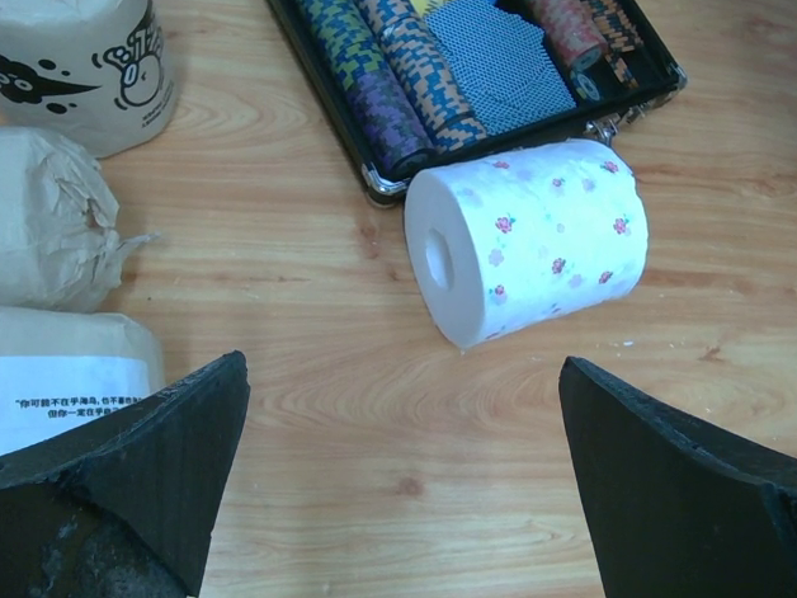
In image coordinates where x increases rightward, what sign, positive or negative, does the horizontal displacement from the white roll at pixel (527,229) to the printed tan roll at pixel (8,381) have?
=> negative
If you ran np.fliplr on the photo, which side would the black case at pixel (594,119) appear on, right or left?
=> left
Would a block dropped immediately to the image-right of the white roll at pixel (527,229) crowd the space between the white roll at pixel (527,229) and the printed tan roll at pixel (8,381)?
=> no
